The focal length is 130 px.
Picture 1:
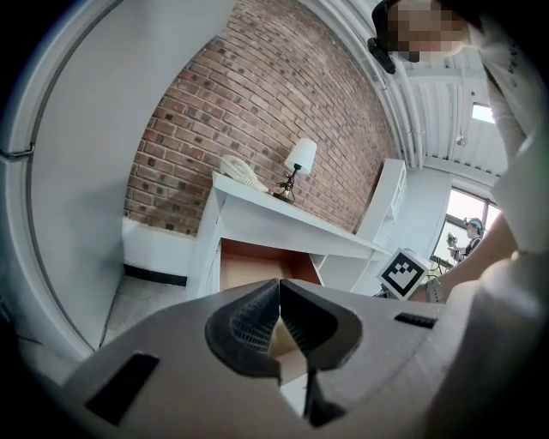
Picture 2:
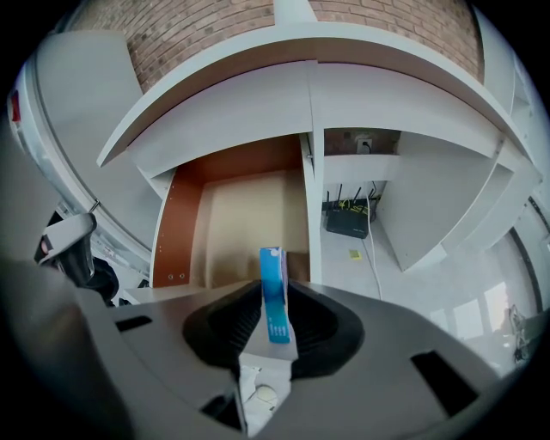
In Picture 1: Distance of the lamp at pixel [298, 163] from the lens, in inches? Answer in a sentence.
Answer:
The camera's distance to the lamp at pixel [298, 163] comes out to 25 inches.
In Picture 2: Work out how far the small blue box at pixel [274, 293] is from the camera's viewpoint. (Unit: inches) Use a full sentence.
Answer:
The z-distance from the camera to the small blue box at pixel [274, 293] is 4 inches.
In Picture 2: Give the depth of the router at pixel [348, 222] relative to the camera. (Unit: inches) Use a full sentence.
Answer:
Along the camera's viewing axis, the router at pixel [348, 222] is 28 inches out.
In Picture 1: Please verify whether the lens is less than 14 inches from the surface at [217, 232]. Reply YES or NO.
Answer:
YES
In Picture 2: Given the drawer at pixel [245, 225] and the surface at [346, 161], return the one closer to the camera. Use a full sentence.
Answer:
Of the drawer at pixel [245, 225] and the surface at [346, 161], the one in front from the camera's view is the drawer at pixel [245, 225].
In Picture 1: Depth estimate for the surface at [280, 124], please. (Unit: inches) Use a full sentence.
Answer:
The camera sees the surface at [280, 124] at a depth of 27 inches.
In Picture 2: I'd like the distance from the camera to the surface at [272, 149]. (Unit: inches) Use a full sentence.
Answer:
In camera coordinates, the surface at [272, 149] has a depth of 9 inches.
